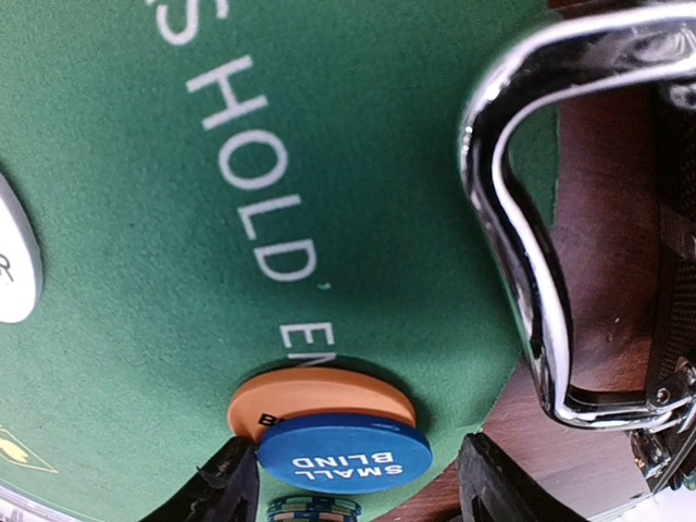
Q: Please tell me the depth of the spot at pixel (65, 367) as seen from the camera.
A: 0.078 m.
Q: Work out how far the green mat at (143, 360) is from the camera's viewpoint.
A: 0.076 m.
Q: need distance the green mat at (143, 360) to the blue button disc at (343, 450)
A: 0.054 m.
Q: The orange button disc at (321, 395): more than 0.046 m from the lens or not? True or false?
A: True.
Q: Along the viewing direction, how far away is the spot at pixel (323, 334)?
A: 0.073 m.
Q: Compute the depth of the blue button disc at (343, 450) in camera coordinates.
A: 0.085 m.
